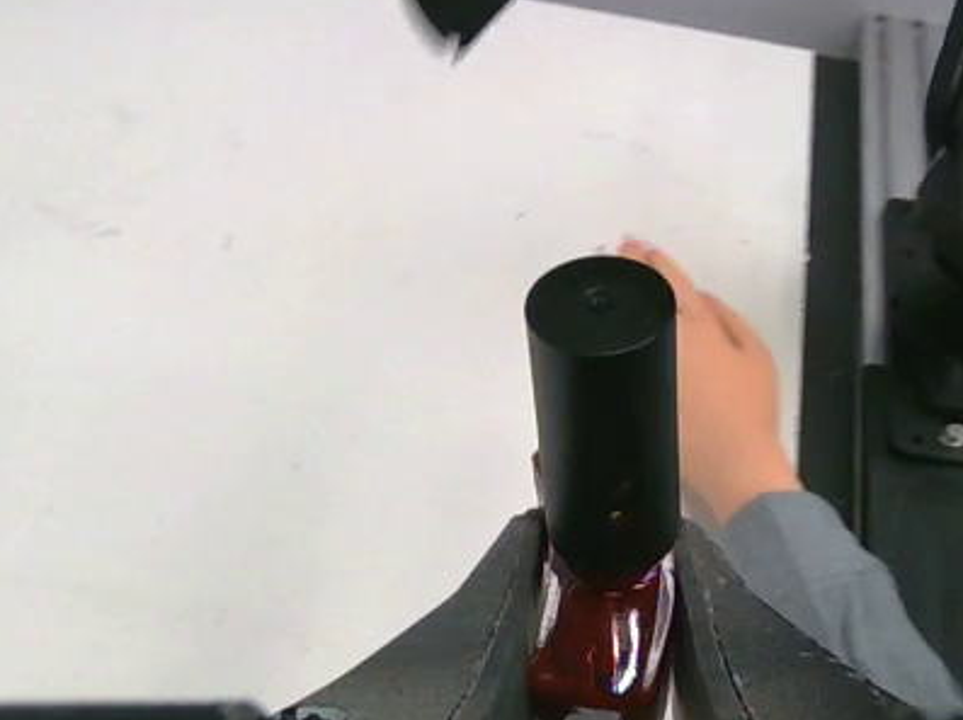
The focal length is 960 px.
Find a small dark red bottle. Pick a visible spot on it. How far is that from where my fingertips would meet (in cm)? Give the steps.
Where the fingertips would meet: at (610, 539), depth ≈ 14.9 cm
Small dark red bottle: at (602, 311), depth ≈ 9.2 cm
Forward = object depth − fingertip depth = 9.2 − 14.9 = -5.7 cm
Right of the fingertips ≈ 0.0 cm
Down from the fingertips ≈ -2.8 cm
Straight-line distance = √(forward² + right² + down²) = √((-5.7)² + 0.0² + (-2.8)²) = 6.4 cm
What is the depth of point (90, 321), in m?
0.517
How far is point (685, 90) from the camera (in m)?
0.674
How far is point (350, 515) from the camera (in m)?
0.475
